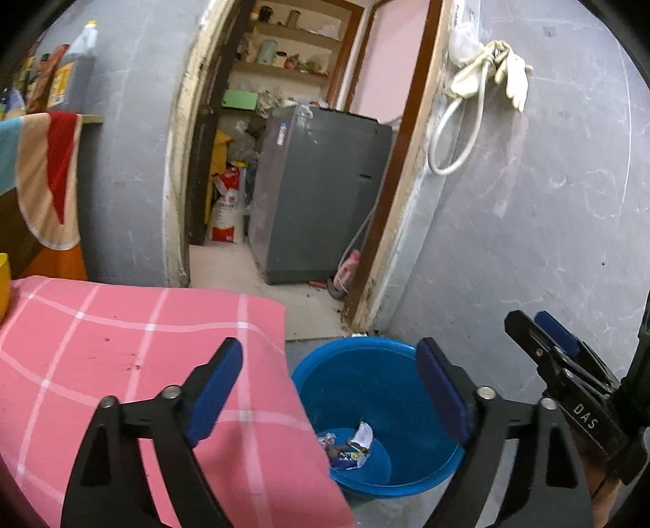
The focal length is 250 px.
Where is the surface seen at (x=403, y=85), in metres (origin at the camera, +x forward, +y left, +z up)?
(0.942, -0.382, 0.939)

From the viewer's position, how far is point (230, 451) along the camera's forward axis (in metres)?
0.128

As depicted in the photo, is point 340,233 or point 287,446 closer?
point 287,446

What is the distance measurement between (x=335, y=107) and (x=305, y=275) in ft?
4.197

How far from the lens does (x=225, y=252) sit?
1.389 metres

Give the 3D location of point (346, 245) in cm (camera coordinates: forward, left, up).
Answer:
(124.6, -10.1, 14.2)

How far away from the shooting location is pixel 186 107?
42.8 cm

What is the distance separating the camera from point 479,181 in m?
0.628

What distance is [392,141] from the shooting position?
3.419 ft

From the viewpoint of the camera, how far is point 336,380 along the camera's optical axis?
40.9cm

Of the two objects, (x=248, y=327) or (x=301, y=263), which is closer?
(x=248, y=327)

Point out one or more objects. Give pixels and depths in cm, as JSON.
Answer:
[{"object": "pink checked tablecloth", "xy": [122, 325], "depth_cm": 19.9}]

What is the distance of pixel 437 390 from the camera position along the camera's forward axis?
0.255 ft

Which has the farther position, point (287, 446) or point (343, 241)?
point (343, 241)

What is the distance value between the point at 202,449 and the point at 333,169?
1.060 metres

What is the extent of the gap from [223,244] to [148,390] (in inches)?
56.35

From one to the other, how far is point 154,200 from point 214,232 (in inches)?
38.72

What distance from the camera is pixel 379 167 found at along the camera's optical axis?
1.088 meters
